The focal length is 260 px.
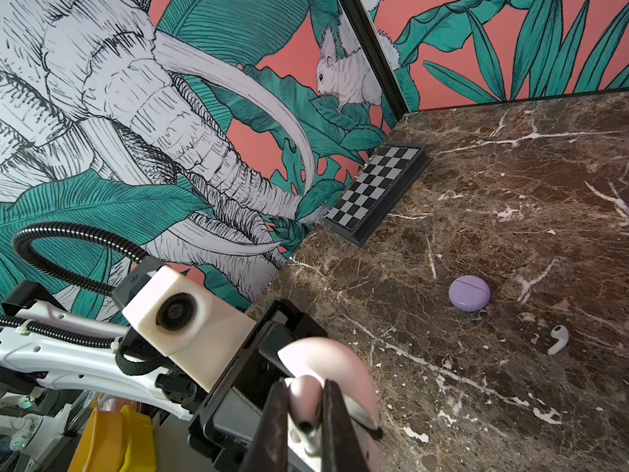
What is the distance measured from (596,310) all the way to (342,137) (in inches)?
24.35

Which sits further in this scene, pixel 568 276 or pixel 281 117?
pixel 281 117

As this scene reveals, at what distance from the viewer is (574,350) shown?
29.6 centimetres

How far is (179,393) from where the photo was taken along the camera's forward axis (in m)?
0.265

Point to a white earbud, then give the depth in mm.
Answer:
(305, 398), 79 mm

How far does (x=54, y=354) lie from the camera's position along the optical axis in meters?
0.267

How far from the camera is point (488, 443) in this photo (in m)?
0.290

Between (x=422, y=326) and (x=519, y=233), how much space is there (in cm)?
19.0

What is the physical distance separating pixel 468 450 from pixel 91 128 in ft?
2.456

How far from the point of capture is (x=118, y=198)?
53.5 cm

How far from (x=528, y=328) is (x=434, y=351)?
0.367 feet

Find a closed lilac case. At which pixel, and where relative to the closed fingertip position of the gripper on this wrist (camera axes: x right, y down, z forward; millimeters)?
[469, 293], offset (218, 21, 281)

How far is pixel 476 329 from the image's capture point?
0.362 meters

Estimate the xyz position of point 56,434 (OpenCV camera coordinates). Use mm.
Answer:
(-943, 673, 890)

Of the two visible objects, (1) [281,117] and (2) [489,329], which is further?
(1) [281,117]

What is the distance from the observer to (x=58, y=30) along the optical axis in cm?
43.3

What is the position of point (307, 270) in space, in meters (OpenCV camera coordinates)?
(-0.019, 0.081, 0.646)

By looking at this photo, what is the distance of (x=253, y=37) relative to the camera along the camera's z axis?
0.587 meters

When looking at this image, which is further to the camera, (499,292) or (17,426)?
(17,426)
